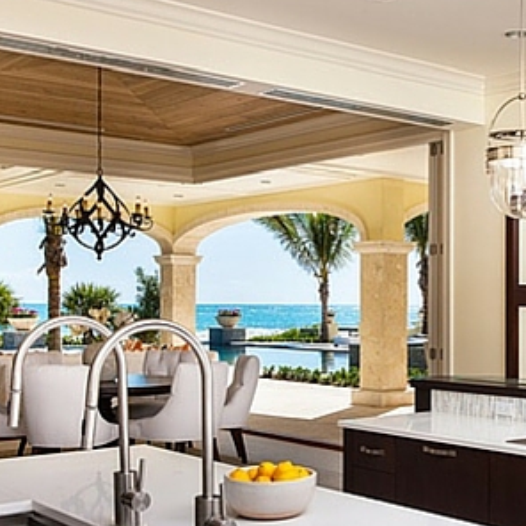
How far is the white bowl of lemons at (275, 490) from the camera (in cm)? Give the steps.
Endpoints: (223, 490), (315, 490)
Physical size ≈ 21.0 cm
Size in pixels = 315 − 223 = 92 px
Focal length ≈ 980 px
Depth = focal length × physical size ÷ size in pixels = 980 × 21.0 ÷ 92 = 223.7 cm
